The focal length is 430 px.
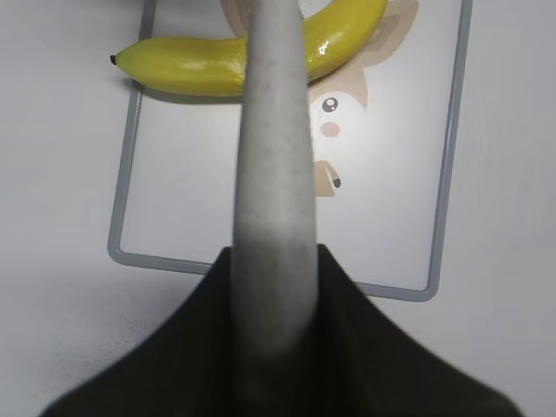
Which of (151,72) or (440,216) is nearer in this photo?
(151,72)

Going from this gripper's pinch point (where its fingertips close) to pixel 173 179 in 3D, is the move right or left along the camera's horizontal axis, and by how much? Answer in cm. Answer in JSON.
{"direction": "left", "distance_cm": 7.0}

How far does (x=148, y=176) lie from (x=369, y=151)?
15.0 centimetres

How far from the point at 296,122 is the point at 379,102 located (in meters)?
0.213

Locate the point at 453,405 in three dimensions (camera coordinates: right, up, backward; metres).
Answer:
(0.022, -0.027, -0.055)

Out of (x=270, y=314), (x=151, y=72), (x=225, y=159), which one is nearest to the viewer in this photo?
(x=270, y=314)

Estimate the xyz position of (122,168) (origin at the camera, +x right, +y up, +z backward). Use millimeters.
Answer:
(-105, 16, -285)

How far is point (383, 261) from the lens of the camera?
0.938ft

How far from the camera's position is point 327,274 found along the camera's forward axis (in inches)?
3.92

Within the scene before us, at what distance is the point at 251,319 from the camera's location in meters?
0.085

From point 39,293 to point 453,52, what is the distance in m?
0.321

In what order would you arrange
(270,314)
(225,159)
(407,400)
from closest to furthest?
(407,400) < (270,314) < (225,159)

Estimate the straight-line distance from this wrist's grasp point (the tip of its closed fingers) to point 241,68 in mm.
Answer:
173

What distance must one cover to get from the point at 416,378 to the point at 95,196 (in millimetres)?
267

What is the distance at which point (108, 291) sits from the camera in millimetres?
286

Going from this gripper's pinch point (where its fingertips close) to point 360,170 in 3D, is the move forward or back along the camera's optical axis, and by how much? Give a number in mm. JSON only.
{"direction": "forward", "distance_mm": 167}

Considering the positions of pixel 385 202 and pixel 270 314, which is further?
pixel 385 202

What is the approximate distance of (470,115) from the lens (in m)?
0.292

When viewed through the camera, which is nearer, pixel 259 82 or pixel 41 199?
pixel 259 82

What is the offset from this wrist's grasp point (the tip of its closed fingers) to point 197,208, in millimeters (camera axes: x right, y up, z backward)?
(-54, 15, -163)

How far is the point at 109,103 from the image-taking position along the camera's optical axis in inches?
11.38

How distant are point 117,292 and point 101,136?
0.105m

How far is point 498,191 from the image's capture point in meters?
0.291

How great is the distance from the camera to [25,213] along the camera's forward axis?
0.938 feet

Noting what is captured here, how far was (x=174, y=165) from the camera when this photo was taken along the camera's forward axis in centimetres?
28.5

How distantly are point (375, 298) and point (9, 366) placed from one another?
0.248m

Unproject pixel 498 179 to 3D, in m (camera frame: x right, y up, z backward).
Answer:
(0.148, 0.009, -0.291)
